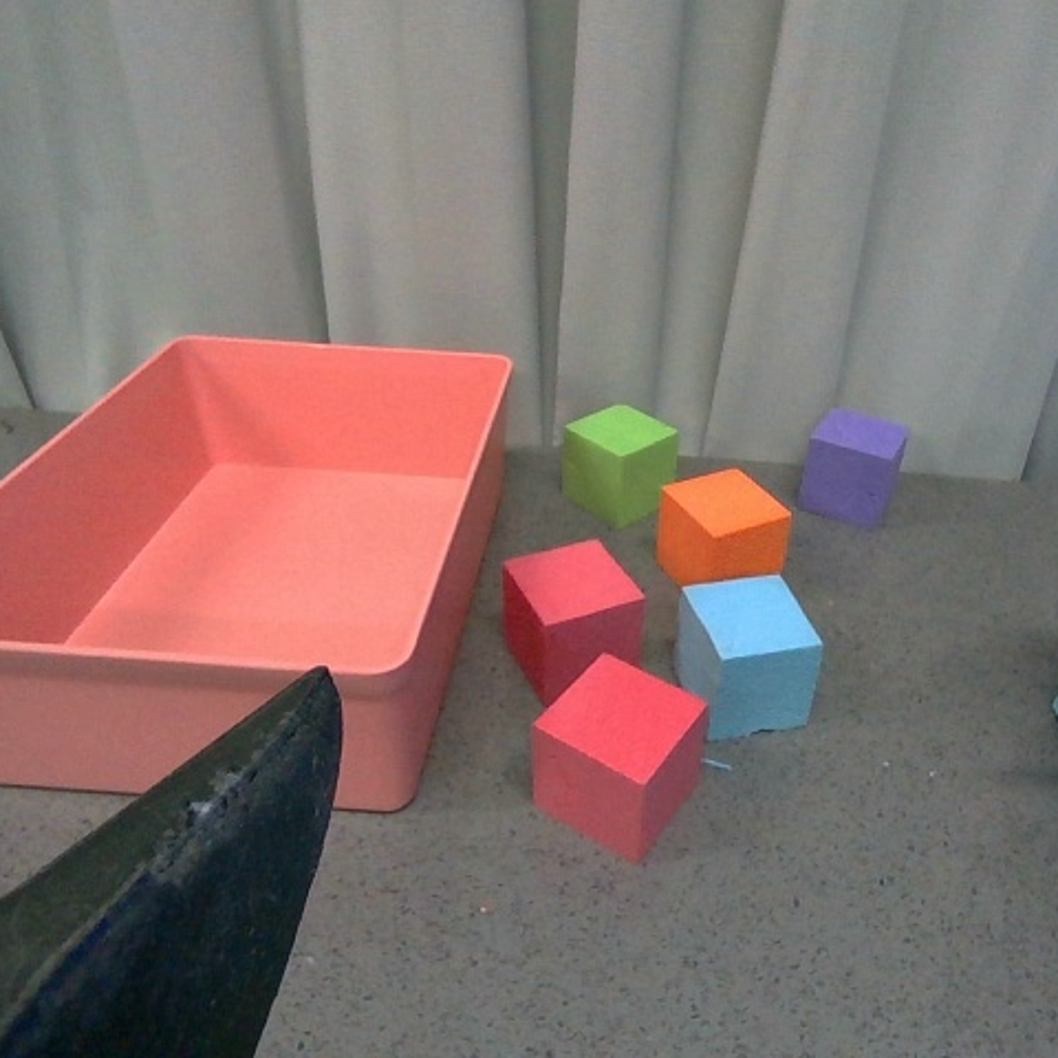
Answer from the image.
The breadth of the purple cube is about 6.4 cm.
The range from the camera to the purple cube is 63.0 cm.
